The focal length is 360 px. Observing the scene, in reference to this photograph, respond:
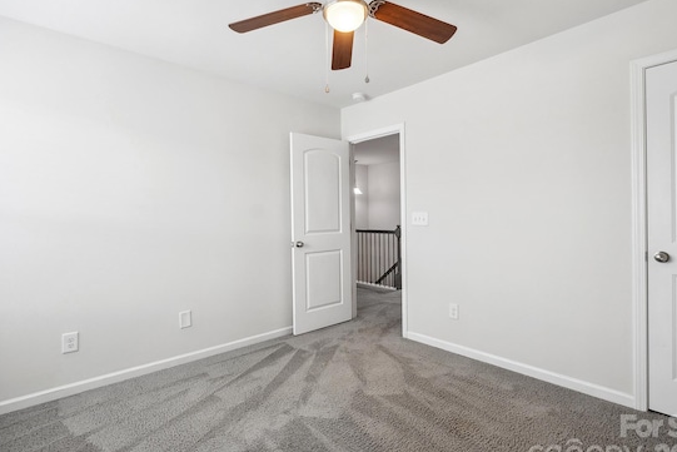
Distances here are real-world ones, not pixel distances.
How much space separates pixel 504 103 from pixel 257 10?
1.86 meters

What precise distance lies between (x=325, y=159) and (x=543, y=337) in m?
2.50

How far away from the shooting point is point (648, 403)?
209 cm

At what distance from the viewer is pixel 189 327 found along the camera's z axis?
9.85 feet

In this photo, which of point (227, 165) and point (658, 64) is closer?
point (658, 64)

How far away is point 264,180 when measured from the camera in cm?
345

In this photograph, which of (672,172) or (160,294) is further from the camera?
(160,294)

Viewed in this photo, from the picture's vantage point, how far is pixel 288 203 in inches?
143

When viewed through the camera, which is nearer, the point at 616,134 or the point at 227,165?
the point at 616,134

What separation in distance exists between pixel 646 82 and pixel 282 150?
9.21ft

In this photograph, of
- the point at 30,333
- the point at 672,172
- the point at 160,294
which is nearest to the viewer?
the point at 672,172

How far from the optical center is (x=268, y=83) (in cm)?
328

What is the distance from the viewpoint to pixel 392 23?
1.77 metres

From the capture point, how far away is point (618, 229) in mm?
2167

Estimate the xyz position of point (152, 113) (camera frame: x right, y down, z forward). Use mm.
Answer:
(-1423, -865, 2791)

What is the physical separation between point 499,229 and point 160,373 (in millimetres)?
2816

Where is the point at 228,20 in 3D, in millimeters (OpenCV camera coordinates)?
(-683, -1281, 2248)

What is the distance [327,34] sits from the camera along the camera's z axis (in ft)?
7.79

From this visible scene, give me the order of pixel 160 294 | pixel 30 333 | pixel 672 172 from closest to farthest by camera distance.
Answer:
pixel 672 172 → pixel 30 333 → pixel 160 294

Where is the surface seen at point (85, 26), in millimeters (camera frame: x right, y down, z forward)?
(-1612, -1274, 2335)

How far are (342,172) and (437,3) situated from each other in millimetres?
2064

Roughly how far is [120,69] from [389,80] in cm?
212

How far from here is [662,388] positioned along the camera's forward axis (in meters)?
2.04
